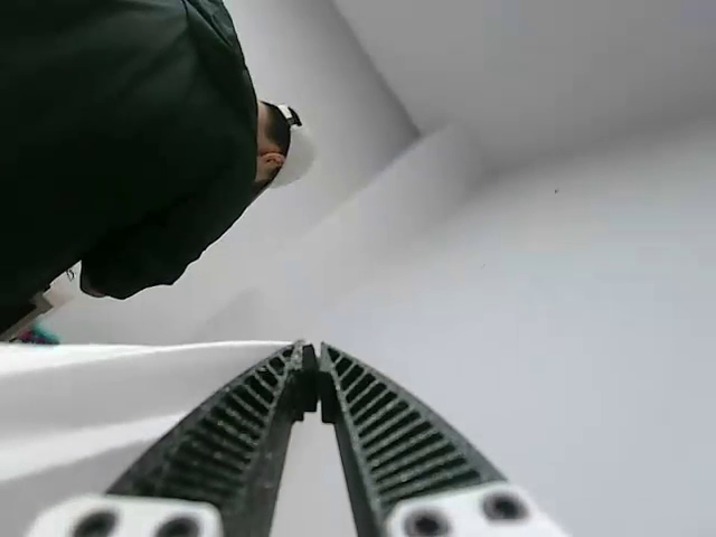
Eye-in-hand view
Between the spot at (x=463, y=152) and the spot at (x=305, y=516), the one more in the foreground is the spot at (x=305, y=516).
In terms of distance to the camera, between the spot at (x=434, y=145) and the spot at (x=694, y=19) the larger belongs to the spot at (x=434, y=145).
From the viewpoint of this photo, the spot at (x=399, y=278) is 130.1 cm away.
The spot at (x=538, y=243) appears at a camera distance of 100.3 cm.
